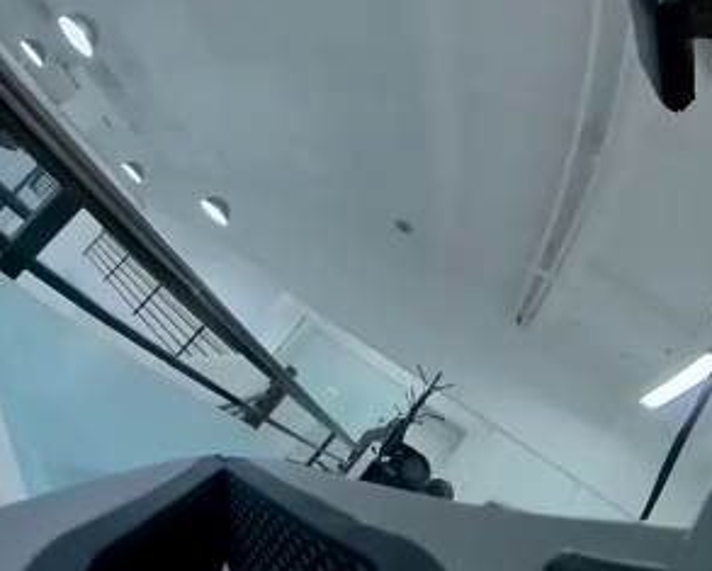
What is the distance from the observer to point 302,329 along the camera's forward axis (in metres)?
6.238

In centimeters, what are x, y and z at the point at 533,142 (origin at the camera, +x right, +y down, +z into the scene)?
(133.3, -100.2, 265.0)

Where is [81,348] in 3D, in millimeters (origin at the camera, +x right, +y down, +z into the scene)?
(-459, 118, 508)

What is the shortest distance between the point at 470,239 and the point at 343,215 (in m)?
1.430

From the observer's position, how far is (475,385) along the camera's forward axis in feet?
14.486

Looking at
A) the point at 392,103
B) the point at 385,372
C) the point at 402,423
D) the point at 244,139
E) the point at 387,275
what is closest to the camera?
the point at 402,423

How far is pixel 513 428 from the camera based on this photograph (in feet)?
13.776

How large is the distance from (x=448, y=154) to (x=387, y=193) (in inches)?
32.76

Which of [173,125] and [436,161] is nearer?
[436,161]

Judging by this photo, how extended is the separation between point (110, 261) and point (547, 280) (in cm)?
646.6

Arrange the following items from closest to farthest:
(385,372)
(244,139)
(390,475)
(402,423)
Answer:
(390,475) → (402,423) → (244,139) → (385,372)

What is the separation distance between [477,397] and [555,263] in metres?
1.837

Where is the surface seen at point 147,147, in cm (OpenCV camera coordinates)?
(-315.0, -221.9, 486.8)

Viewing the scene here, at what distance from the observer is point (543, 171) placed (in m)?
2.789

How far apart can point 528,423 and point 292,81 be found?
14.336 ft

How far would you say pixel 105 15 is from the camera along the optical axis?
288.5 centimetres

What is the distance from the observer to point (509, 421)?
13.862ft

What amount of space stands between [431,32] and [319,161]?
183.0 cm

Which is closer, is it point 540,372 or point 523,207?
point 523,207

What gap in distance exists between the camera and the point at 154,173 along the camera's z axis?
5.367 m

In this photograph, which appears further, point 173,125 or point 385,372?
point 385,372

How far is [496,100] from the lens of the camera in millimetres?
2533

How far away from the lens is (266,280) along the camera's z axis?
19.683 feet
